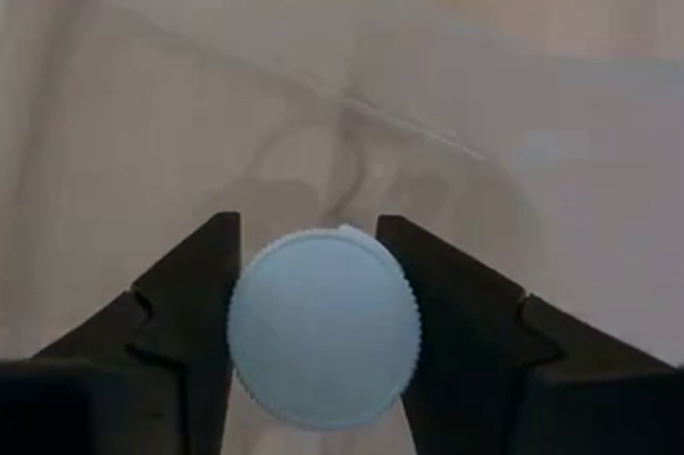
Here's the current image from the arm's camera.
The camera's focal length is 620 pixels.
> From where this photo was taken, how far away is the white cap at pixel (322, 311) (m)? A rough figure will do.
0.08 metres.
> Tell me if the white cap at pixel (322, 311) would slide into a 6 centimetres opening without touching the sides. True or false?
True.
